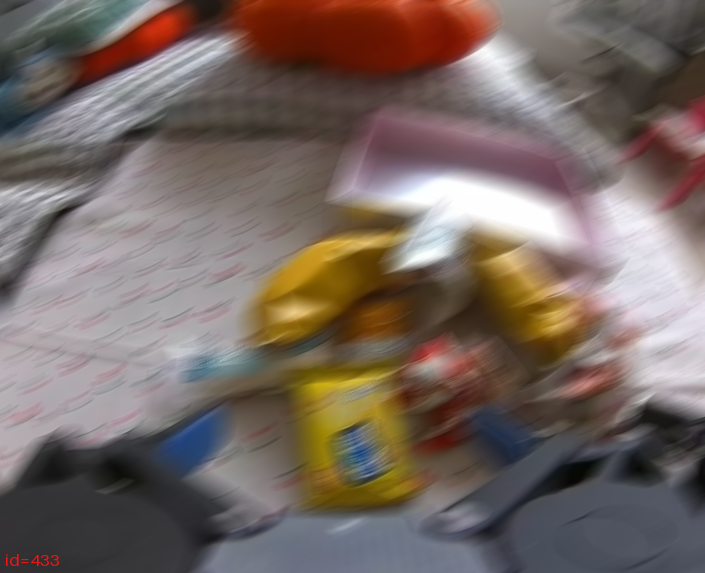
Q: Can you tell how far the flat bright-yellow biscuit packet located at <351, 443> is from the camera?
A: approximately 20.2 centimetres
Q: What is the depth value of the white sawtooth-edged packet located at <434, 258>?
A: approximately 25.1 centimetres
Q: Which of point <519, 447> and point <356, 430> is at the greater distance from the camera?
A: point <356, 430>
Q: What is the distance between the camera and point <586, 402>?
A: approximately 19.5 centimetres
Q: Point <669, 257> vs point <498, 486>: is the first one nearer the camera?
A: no
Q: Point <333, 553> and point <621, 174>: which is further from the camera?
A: point <621, 174>
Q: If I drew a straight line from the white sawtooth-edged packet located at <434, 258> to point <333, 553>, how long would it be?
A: approximately 21.9 centimetres
